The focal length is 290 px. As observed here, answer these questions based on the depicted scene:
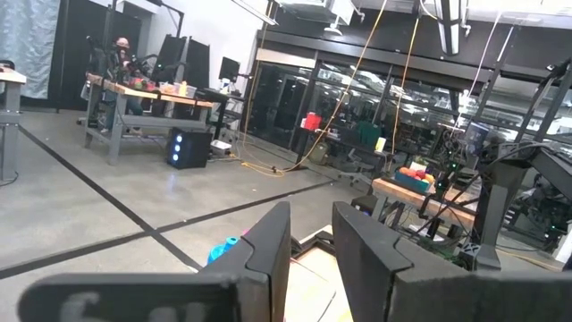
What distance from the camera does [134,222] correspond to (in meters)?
2.256

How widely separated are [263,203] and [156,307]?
133.73 inches

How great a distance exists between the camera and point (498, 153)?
63.1 centimetres

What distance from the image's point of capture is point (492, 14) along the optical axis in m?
3.702

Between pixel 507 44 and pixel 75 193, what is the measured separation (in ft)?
16.994

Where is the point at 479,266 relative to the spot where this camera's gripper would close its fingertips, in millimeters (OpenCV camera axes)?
(409, 205, 517)

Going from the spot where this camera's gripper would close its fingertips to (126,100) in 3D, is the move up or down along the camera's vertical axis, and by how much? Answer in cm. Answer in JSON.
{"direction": "up", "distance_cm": 71.2}

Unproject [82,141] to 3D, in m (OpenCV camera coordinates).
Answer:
(-2.591, -0.284, 3.622)

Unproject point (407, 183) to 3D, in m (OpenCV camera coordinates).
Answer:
(0.890, 0.146, 2.158)

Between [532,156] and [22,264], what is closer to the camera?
[532,156]

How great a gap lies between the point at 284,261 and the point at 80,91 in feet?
18.183

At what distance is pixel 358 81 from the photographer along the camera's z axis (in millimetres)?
4874

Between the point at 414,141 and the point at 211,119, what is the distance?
320.6 centimetres

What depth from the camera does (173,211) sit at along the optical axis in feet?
8.547

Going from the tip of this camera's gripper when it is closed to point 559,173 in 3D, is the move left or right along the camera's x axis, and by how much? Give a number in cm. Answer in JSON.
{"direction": "right", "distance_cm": 47.6}

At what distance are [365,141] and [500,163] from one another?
411.7 centimetres

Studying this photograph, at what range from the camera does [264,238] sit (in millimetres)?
74

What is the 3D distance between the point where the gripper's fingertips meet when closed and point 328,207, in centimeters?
384.1

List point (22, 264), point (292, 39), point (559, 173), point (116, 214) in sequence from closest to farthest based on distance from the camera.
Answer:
point (559, 173) < point (22, 264) < point (116, 214) < point (292, 39)

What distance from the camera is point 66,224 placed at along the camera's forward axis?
1.993 meters

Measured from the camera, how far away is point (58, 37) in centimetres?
400.8

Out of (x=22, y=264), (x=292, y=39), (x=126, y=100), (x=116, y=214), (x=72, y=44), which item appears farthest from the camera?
(x=292, y=39)

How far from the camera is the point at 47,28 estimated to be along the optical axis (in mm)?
3877

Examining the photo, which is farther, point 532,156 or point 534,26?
point 534,26

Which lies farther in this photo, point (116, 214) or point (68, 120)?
point (68, 120)

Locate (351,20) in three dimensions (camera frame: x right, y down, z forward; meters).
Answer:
(1.054, -2.380, 4.759)

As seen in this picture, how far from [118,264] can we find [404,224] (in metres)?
2.766
